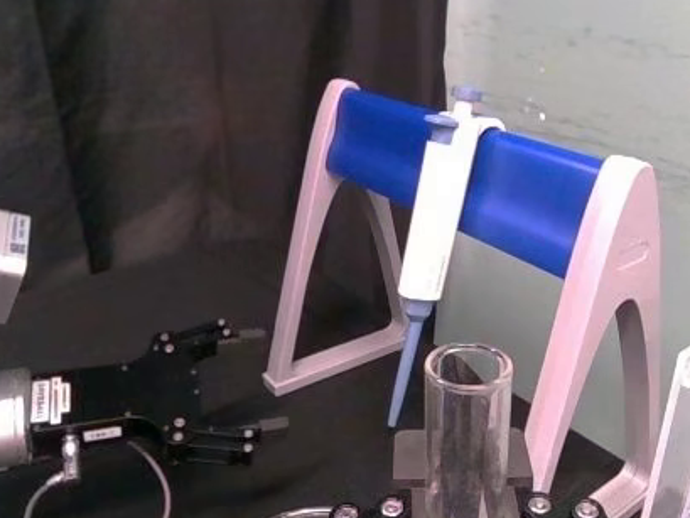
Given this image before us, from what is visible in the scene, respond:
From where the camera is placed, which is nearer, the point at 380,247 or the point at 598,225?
the point at 598,225

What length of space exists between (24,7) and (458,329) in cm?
75.2

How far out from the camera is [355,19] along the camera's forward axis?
0.850 meters

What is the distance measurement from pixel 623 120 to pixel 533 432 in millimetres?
502

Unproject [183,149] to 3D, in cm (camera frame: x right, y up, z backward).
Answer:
(-19.9, 13.6, -84.1)

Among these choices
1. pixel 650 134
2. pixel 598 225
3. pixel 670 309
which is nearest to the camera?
pixel 598 225

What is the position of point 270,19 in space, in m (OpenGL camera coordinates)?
(-0.090, 0.295, -0.817)

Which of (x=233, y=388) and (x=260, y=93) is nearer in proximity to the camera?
(x=233, y=388)

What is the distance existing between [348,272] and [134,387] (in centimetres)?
61.9

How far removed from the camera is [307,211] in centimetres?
56.2

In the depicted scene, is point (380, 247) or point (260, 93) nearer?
point (380, 247)

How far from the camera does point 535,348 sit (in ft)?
3.176

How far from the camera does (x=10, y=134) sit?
0.726 metres

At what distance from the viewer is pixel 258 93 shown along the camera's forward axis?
33.52 inches

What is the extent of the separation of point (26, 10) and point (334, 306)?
0.436 m

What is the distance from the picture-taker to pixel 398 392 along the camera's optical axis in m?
0.460

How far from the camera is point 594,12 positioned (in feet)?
2.409

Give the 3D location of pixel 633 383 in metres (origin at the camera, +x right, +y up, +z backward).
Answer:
(0.192, -0.083, -0.427)

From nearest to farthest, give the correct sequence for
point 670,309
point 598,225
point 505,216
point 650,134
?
point 598,225, point 505,216, point 650,134, point 670,309

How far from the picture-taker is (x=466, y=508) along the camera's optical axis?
138 mm

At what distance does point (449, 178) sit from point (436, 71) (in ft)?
1.844

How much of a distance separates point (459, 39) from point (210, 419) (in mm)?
618

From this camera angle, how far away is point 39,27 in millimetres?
702
